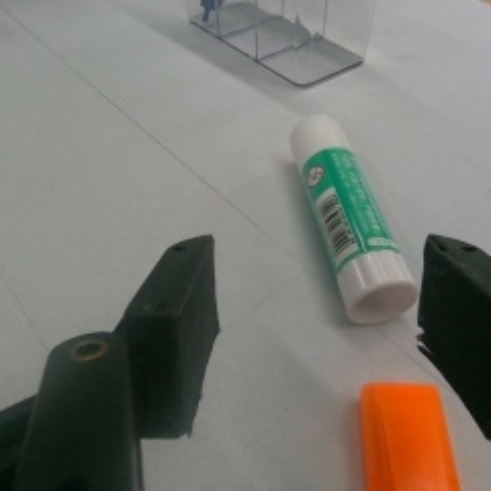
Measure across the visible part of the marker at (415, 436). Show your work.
True size ≈ 2.4 cm
Opposite edges: (361, 436), (449, 436)
Size in the image = 449 - 361 = 88 px
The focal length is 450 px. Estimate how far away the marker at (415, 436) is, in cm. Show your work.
Depth = focal length · true size / size in the image = 450 · 2.4 / 88 = 12.3 cm
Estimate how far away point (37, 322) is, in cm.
16.0
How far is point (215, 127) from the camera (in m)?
0.239
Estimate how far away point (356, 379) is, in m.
0.149
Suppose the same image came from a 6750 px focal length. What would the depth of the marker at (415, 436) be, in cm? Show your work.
Depth = focal length · true size / size in the image = 6750 · 2.4 / 88 = 184.1 cm
